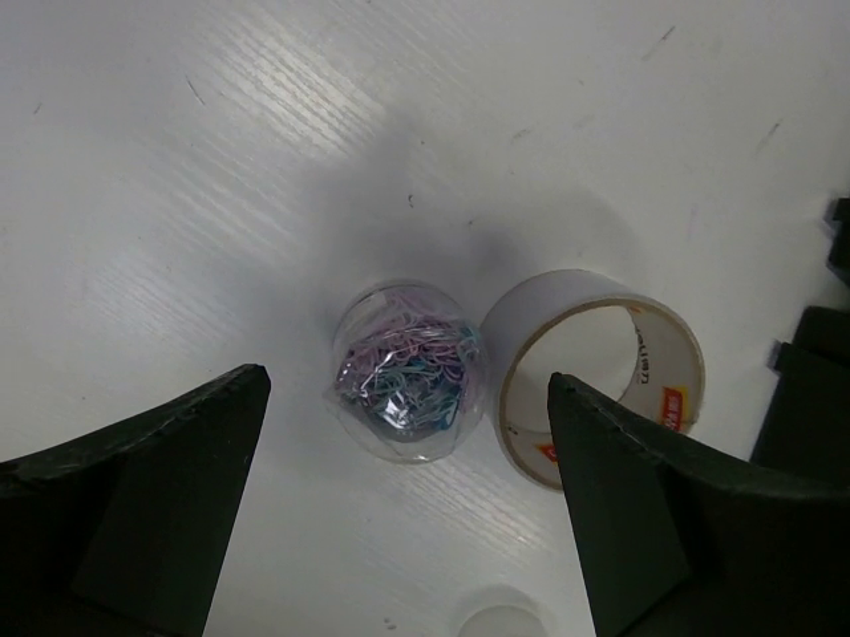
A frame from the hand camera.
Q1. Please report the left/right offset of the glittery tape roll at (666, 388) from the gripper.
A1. It comes to 10.8 centimeters to the right.

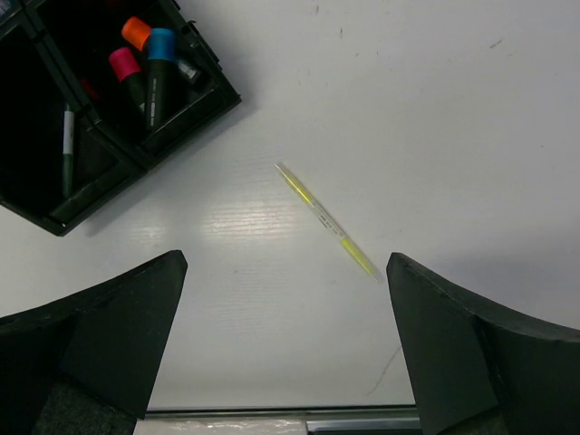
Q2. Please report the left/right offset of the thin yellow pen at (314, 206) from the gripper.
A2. It comes to 2.1 centimeters to the right.

